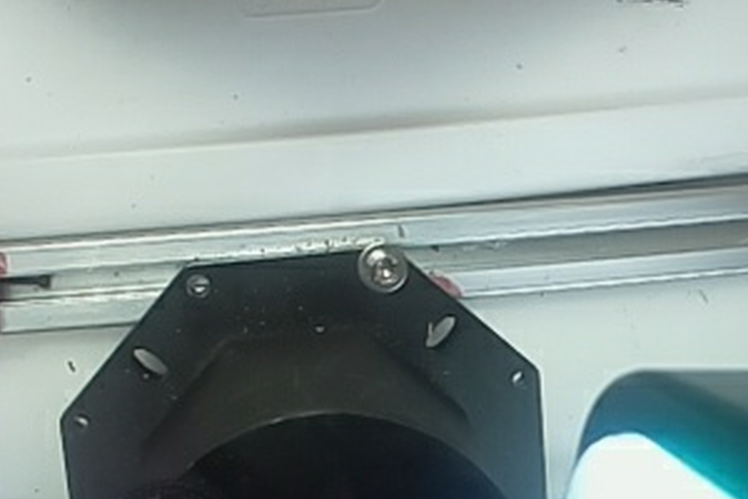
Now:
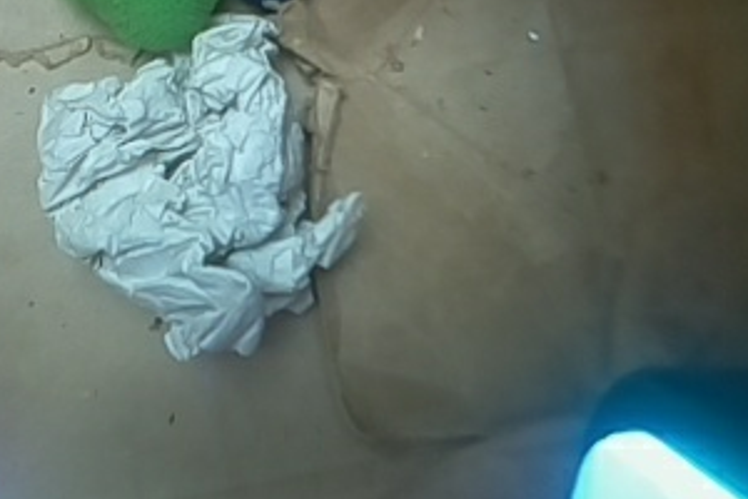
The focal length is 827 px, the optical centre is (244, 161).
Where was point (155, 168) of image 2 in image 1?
out of view
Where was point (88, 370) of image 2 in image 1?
out of view
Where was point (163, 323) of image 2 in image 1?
out of view
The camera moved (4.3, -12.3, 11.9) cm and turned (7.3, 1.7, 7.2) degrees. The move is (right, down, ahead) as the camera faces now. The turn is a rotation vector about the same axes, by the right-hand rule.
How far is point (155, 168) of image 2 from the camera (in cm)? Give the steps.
Match in image 1: out of view, so can't triangulate
Depth ≈ 14.2 cm
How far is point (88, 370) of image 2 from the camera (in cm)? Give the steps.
Match in image 1: out of view, so can't triangulate
Depth ≈ 16.1 cm
